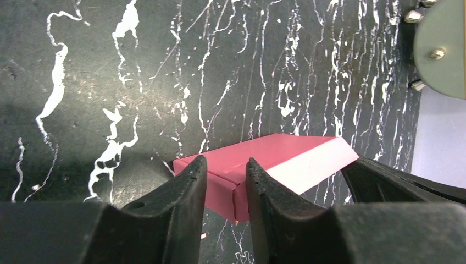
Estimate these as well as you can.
How far do the fingertips need to slide left or right to match up with the paper box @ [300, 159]? I need it in cm.
=> 5.4 cm right
From the camera, how far is the paper box? I need it in cm.
=> 17.3 cm
